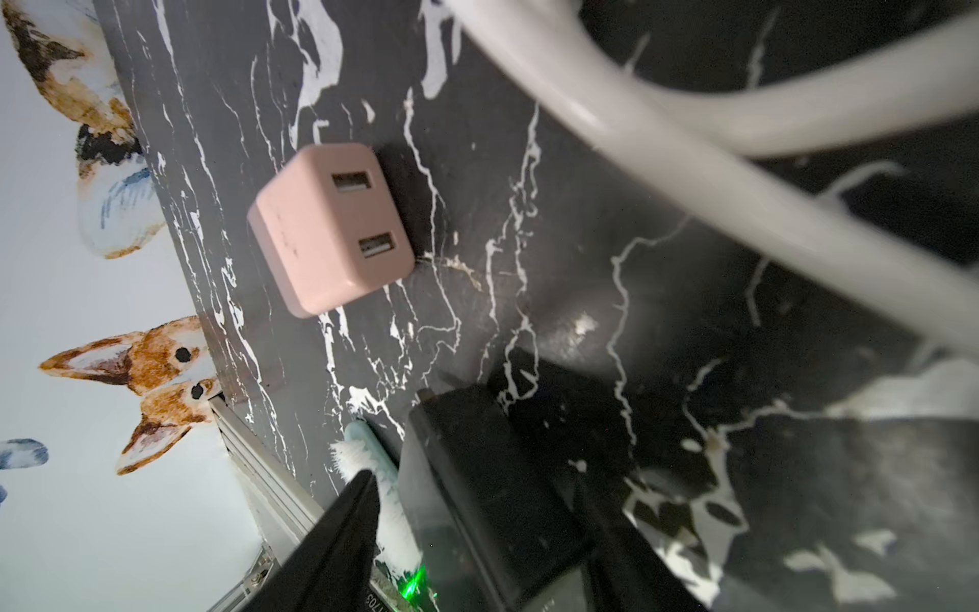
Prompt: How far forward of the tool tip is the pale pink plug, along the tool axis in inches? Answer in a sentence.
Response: The along-axis distance from the fingertips to the pale pink plug works out to 1.1 in.

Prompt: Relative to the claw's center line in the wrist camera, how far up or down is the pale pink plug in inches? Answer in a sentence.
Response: The gripper's vertical error to the pale pink plug, expressed in its own frame, is 2.5 in up.

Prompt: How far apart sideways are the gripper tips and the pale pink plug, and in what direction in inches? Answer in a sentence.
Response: The off-center distance of the pale pink plug from the gripper centerline is 1.6 in to the left.

